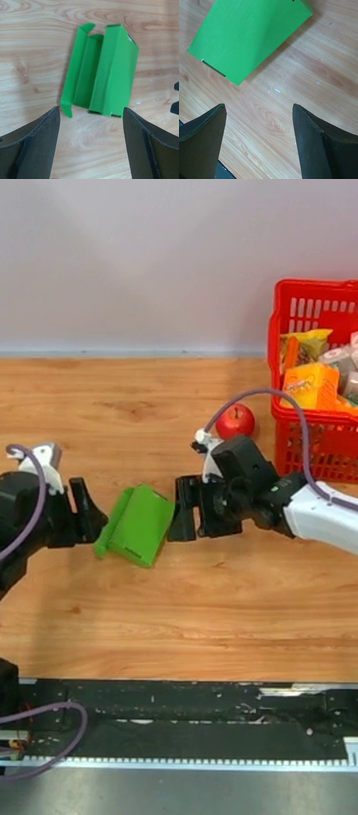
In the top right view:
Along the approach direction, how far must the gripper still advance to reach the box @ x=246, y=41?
Approximately 3.0in
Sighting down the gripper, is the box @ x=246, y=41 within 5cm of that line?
Yes
